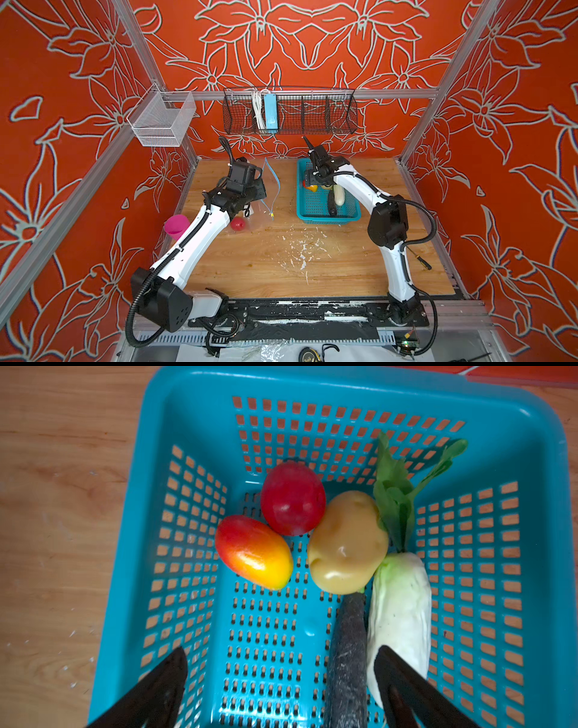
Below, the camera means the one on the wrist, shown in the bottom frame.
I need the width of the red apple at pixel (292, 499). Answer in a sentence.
A gripper closing on the red apple at pixel (292, 499) needs an opening of about 0.057 m.
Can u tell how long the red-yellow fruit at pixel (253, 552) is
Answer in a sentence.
The object referred to as the red-yellow fruit at pixel (253, 552) is roughly 0.076 m long.
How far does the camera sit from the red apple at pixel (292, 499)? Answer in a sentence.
The camera sees the red apple at pixel (292, 499) at a depth of 0.164 m.
